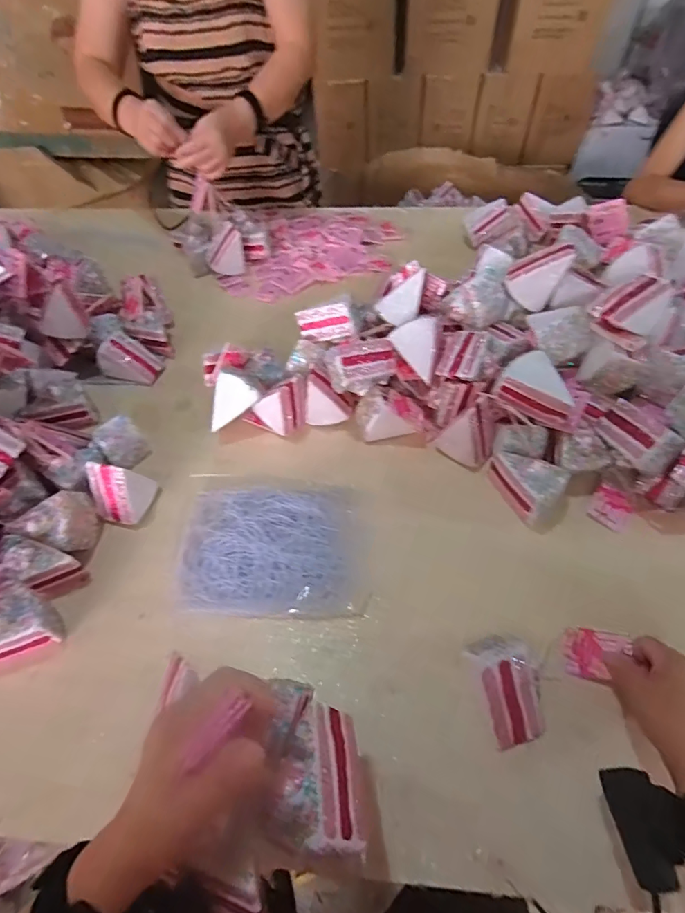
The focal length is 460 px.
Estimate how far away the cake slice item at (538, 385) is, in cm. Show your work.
Endpoints: (493, 385), (574, 419)
Real size ≈ 10.7 cm
Apparent size = √((574 - 493)² + (419 - 385)²) = 88 px
Distance from the camera = focal length · real size / apparent size = 460 · 10.7 / 88 = 55.9 cm
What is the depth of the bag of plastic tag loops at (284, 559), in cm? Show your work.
Endpoints: (181, 551), (365, 551)
Real size ≈ 22.2 cm
Apparent size = 365 - 181 = 184 px
Distance from the camera = focal length · real size / apparent size = 460 · 22.2 / 184 = 55.5 cm
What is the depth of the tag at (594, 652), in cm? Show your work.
Endpoints: (563, 652), (631, 652)
Real size ≈ 6.9 cm
Apparent size = 631 - 563 = 68 px
Distance from the camera = focal length · real size / apparent size = 460 · 6.9 / 68 = 46.7 cm
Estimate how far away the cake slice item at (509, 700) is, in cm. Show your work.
Endpoints: (492, 635), (531, 742)
Real size ≈ 10.7 cm
Apparent size = √((531 - 492)² + (742 - 635)²) = 114 px
Distance from the camera = focal length · real size / apparent size = 460 · 10.7 / 114 = 43.2 cm
